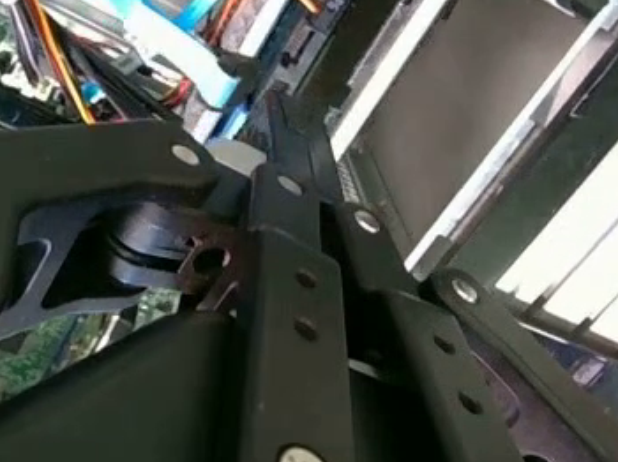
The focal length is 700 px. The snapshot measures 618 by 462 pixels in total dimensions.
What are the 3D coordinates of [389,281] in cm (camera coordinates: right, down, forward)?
(1.3, 0.8, 11.5)

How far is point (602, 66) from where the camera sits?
0.198 m

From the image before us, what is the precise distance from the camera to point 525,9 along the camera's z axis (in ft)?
0.882

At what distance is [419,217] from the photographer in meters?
0.286

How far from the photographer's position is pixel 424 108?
12.74 inches

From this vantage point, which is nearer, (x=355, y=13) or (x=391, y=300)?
(x=391, y=300)

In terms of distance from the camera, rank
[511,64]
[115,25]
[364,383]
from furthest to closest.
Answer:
[115,25], [511,64], [364,383]

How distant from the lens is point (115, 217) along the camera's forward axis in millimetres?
104

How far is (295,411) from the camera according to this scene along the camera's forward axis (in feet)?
0.237

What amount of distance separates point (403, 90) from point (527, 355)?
256 millimetres

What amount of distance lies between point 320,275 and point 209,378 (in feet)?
0.077

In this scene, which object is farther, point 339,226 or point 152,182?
point 339,226

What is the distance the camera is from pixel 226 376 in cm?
8.0

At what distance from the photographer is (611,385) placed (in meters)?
0.497

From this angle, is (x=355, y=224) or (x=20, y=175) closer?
(x=20, y=175)

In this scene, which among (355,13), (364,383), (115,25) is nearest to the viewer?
(364,383)

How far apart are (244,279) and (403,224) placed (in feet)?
0.689

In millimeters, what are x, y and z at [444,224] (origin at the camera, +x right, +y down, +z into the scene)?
(42, -2, 224)

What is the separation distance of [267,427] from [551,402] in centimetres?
5.5

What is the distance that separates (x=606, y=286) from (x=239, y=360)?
1.422ft

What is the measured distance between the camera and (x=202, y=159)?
0.117 meters

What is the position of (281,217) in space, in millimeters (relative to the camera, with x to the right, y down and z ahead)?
(-5, -2, 115)

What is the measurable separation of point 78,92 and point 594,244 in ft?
1.053
